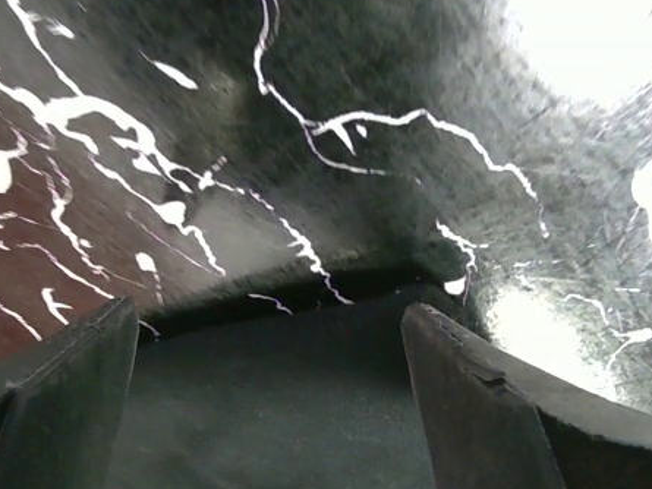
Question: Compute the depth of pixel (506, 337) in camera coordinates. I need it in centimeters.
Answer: ~17.7cm.

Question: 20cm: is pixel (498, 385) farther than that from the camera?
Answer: No.

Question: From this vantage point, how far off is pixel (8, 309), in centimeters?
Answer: ~18.0cm.

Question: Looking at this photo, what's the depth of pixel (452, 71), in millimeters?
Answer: ~130mm.

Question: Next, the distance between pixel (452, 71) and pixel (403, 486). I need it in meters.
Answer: ~0.129m.

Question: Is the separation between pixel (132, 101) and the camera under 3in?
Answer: No.

